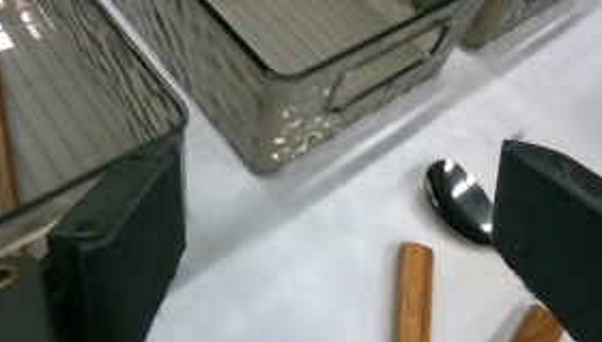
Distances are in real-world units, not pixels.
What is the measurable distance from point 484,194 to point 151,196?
0.207 metres

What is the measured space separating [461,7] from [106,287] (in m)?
0.218

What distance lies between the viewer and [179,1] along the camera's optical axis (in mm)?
206

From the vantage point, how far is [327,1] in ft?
1.043

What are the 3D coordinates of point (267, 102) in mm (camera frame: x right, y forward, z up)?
(-13, 188, 28)

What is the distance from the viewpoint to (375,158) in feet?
0.845

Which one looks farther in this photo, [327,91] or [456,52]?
[456,52]

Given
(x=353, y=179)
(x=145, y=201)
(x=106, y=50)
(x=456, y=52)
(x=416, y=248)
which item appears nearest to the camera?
(x=145, y=201)

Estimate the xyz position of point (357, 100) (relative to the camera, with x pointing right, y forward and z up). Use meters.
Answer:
(0.029, 0.236, 0.036)

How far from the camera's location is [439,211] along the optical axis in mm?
239

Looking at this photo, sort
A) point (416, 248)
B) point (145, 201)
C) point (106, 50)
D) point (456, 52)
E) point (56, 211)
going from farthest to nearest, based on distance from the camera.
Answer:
1. point (456, 52)
2. point (416, 248)
3. point (106, 50)
4. point (56, 211)
5. point (145, 201)

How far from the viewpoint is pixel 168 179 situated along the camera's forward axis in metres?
0.089

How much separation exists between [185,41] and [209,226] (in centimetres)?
9.0

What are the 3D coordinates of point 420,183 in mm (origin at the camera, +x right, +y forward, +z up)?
(65, 254, -7)

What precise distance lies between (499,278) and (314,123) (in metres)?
0.118

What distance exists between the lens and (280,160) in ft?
0.760

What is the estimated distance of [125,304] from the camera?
7.4 cm

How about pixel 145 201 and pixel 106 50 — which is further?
pixel 106 50

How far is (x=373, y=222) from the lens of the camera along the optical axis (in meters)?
0.237

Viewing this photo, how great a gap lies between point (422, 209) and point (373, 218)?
1.11 inches

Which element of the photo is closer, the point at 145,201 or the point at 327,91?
the point at 145,201

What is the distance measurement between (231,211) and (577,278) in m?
0.168

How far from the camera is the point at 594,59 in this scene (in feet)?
1.105
